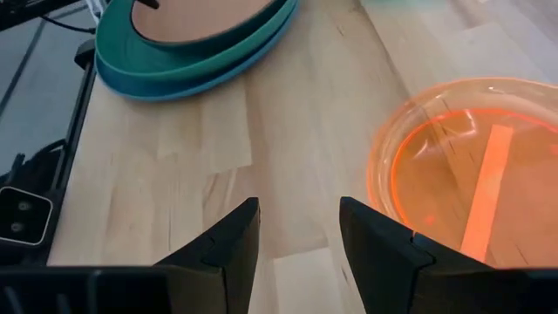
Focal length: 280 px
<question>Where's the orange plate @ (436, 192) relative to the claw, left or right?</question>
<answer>Right</answer>
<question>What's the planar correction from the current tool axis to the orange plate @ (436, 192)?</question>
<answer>Right 3.8 in and down 1.2 in</answer>
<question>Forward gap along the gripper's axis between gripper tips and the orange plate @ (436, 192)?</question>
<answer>2.8 in</answer>
